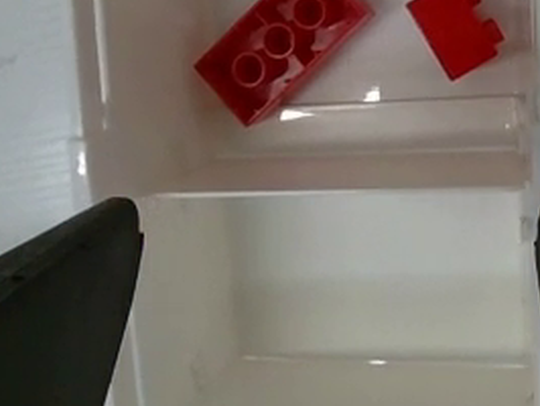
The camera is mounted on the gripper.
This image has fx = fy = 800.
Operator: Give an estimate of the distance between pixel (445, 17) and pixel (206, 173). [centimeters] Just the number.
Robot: 10.5
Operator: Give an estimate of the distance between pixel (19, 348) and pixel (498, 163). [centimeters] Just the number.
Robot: 20.4
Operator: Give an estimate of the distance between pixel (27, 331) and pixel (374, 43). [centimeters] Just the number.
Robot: 22.0
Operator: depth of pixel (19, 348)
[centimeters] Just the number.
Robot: 10.8
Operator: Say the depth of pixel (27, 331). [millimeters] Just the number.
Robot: 110
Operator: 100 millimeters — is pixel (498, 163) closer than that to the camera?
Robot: No.
